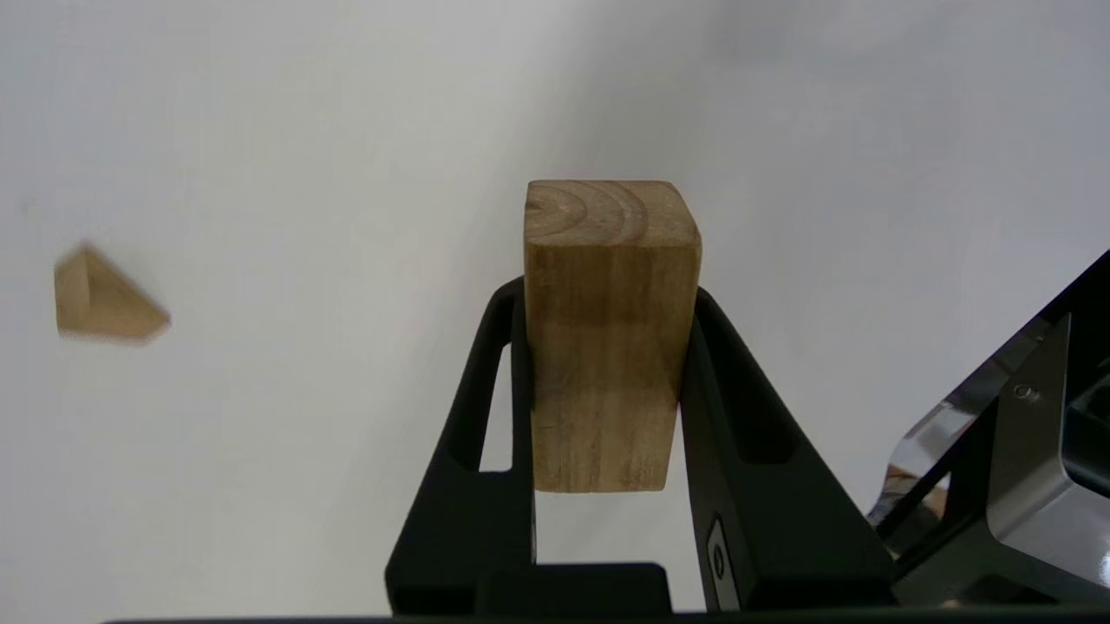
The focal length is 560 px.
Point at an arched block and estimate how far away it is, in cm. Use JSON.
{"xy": [607, 330], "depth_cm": 10.4}
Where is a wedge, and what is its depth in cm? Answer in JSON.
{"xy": [103, 300], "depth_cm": 24.6}
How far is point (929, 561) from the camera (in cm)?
33.2
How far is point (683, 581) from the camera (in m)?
0.349
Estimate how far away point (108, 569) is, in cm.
37.0
